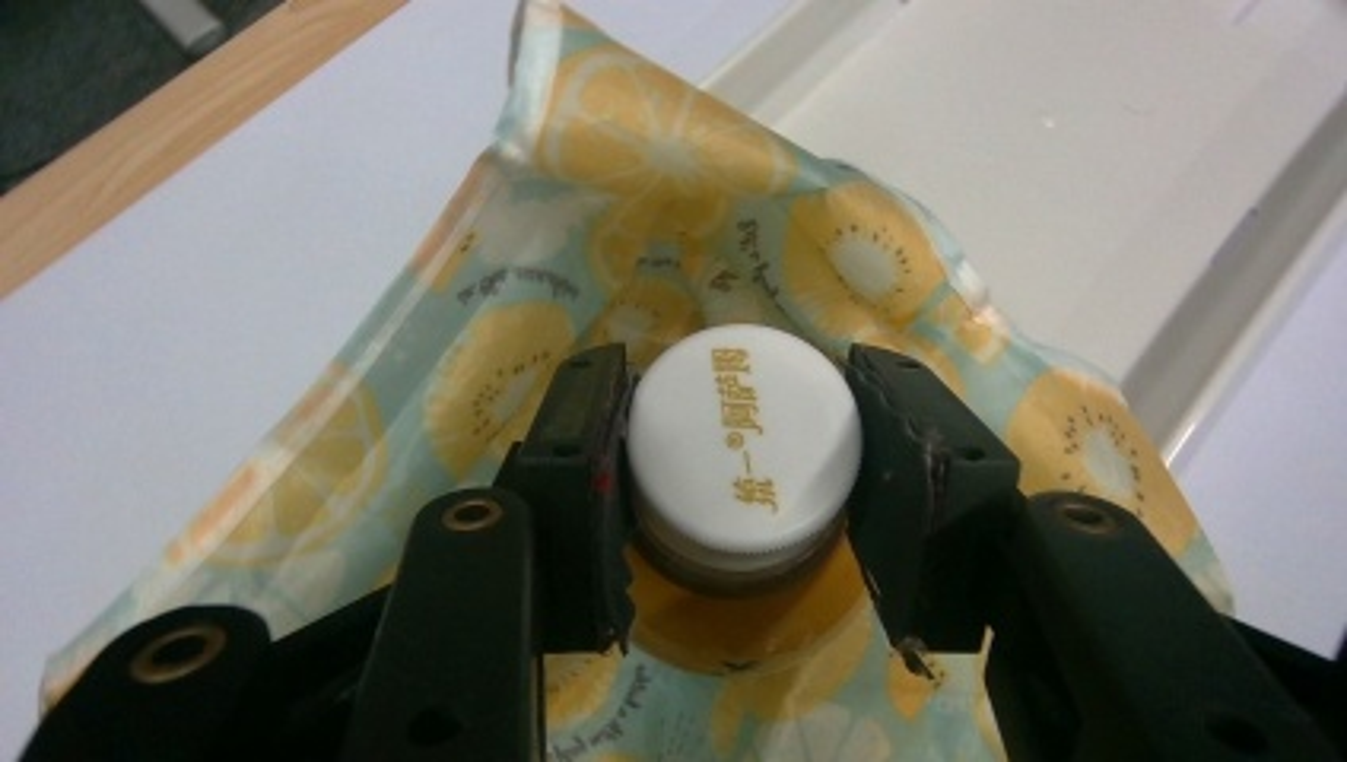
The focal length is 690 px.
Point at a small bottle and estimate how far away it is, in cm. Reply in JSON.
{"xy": [744, 420], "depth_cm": 9.3}
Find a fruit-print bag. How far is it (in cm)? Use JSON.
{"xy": [643, 223], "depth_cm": 16.8}
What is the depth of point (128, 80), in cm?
112.2
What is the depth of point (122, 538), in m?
0.248
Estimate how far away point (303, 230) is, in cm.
29.0
